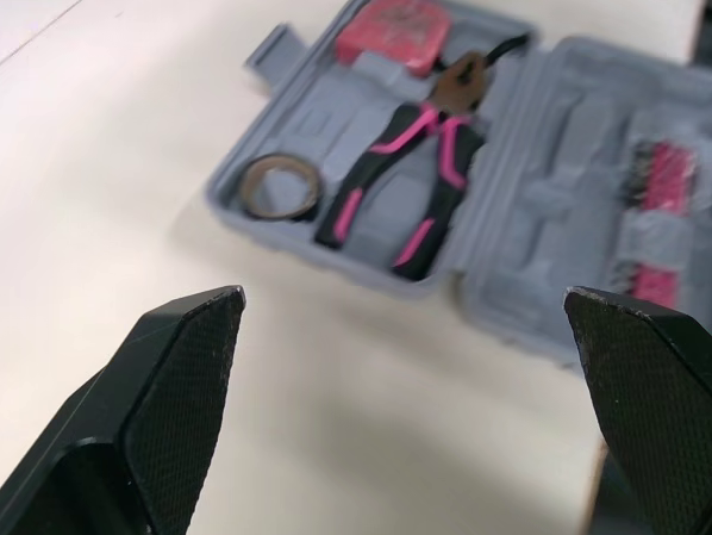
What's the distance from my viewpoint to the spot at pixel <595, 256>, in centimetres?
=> About 21.6 centimetres.
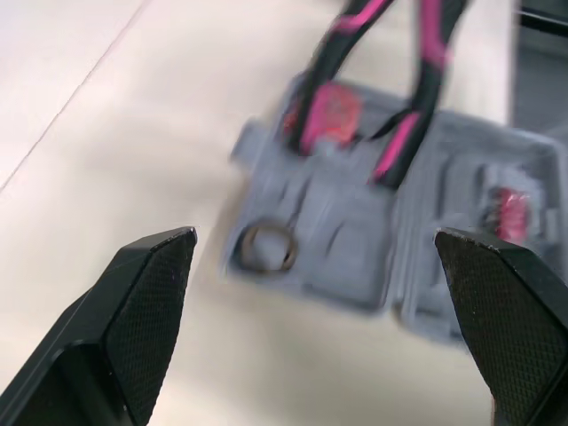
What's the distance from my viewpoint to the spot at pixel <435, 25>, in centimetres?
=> About 13.7 centimetres.
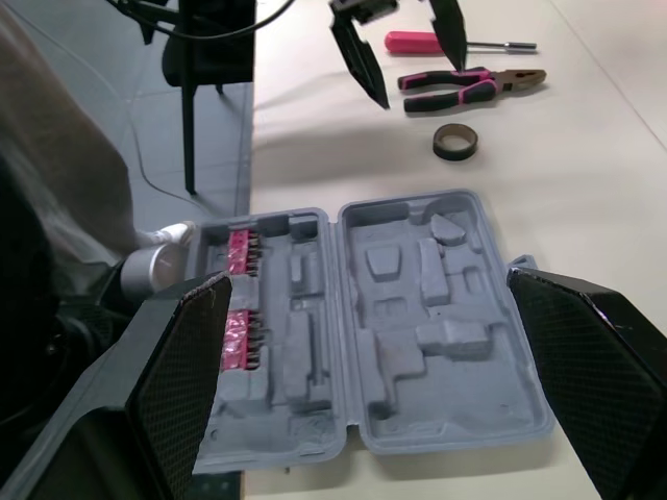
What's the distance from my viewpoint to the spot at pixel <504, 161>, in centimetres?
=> About 39.0 centimetres.
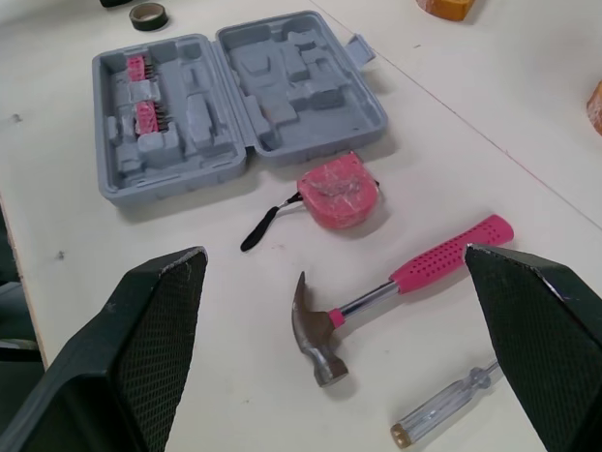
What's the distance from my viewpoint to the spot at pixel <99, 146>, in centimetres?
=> About 32.4 centimetres.
